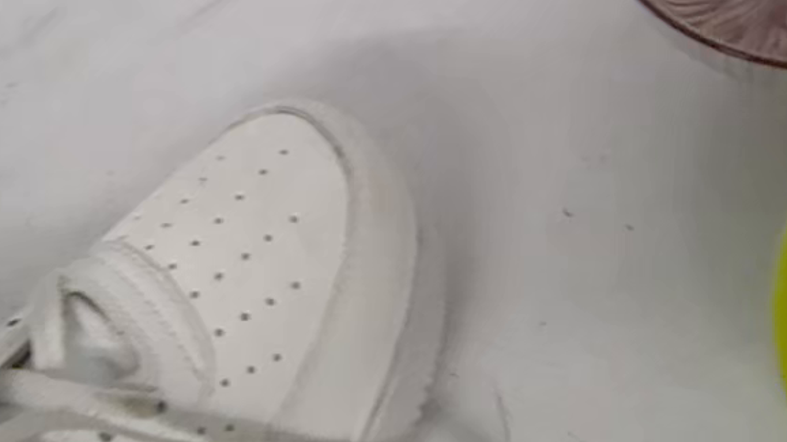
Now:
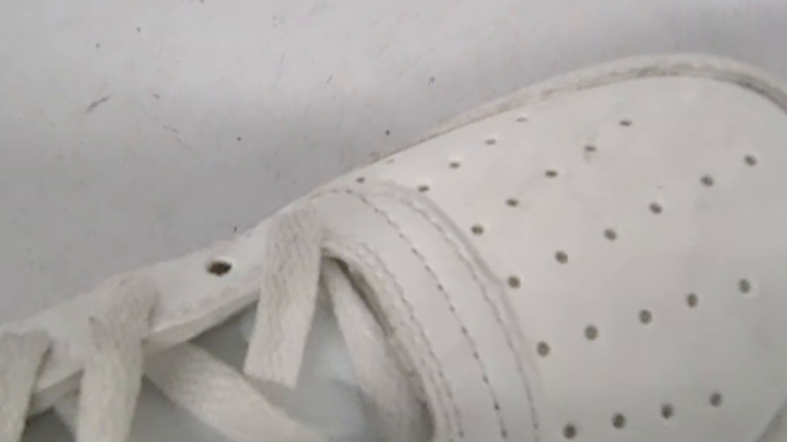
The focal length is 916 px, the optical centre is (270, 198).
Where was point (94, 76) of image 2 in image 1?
out of view
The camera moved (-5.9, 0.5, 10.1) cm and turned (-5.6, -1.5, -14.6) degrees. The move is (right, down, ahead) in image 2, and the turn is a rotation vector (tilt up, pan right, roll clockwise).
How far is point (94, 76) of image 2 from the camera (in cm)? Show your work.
In image 1: out of view, so can't triangulate
Depth: about 24.7 cm
